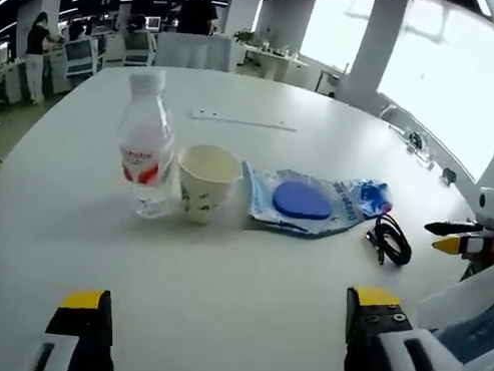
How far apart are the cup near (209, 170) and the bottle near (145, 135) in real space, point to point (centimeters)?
9.6 centimeters
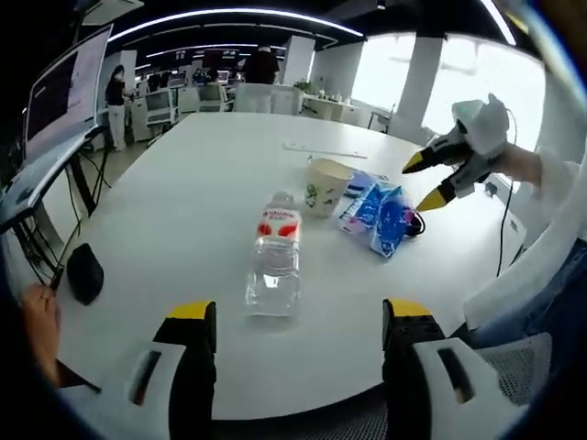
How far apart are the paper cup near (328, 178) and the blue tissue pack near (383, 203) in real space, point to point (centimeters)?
11.4 centimeters
